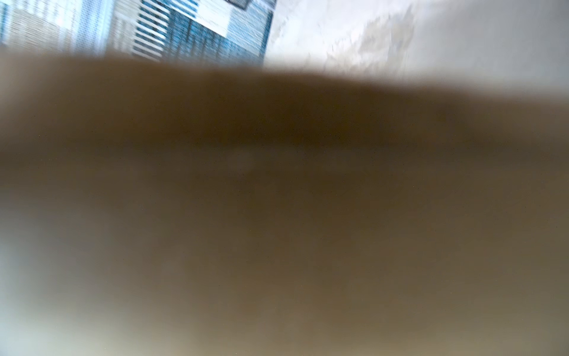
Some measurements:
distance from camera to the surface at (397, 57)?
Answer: About 22.4 cm.
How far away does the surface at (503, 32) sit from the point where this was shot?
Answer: About 15.4 cm.
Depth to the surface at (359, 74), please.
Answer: About 26.7 cm.
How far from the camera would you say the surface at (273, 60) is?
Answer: About 50.7 cm.
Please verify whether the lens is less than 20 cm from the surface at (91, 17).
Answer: No.
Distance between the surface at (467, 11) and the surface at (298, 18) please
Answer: About 33.9 cm.
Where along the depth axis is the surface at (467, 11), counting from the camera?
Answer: About 17.5 cm.
